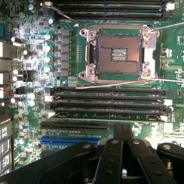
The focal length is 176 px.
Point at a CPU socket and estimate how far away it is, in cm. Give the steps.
Position in the image: (118, 55)
Edges: (86, 53), (152, 55)
Size in pixels = sqrt((152 - 86)**2 + (55 - 53)**2) = 66 px
Real size ~ 8.4 cm
Depth = focal length * real size / size in pixels = 176 * 8.4 / 66 = 22.4 cm
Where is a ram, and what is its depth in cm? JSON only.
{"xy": [109, 114], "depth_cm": 22.8}
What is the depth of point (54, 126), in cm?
22.7
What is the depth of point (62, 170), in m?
0.09
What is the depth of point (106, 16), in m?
0.22
